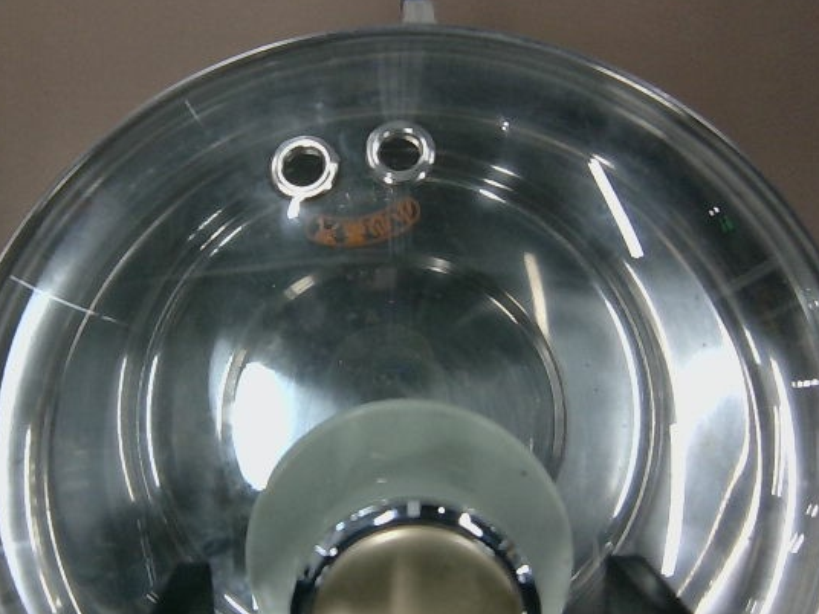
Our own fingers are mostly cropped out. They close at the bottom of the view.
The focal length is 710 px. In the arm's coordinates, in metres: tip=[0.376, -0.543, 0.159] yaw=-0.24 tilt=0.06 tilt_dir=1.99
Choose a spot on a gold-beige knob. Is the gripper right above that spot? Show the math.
Gold-beige knob: pixel (417, 607)
Where the gripper would land: (405, 584)
Gap right in the picture ≈ 0.001 m
Gap up in the picture ≈ 0.013 m, ignoring height (the point only appears below the landing spot because of the viewpoint)
Picture right, in the arm's axes = (cos(yaw), sin(yaw)) = (cos(-0.24), sin(-0.24)) = (0.971, -0.238)
Picture up, in the arm's axes = (-sin(yaw), cos(yaw)) = (0.238, 0.971)
Move = gap right × picture right + gap up × picture up = 0.001 × (0.971, -0.238) + 0.013 × (0.238, 0.971) = (0.004, 0.012) m
Target = tip + move = (0.376, -0.543) + (0.004, 0.012) = (0.380, -0.531) m
Distance to move = √(0.004² + 0.012²) = 0.013 m
Lined up (within 0.02 m)? 0.013 < 0.02, so yes
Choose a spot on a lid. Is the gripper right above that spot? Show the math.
Lid: pixel (648, 338)
Where the gripper would land: (405, 584)
Gap right in the picture ≈ 0.081 m
Gap up in the picture ≈ 0.050 m
Picture right, in the arm's axes = (cos(yaw), sin(yaw)) = (cos(-0.24), sin(-0.24)) = (0.971, -0.238)
Picture up, in the arm's axes = (-sin(yaw), cos(yaw)) = (0.238, 0.971)
Move = gap right × picture right + gap up × picture up = 0.081 × (0.971, -0.238) + 0.050 × (0.238, 0.971) = (0.091, 0.029) m
Target = tip + move = (0.376, -0.543) + (0.091, 0.029) = (0.467, -0.514) m
Distance to move = √(0.091² + 0.029²) = 0.096 m
Lined up (within 0.02 m)? 0.096 ≥ 0.02, so no
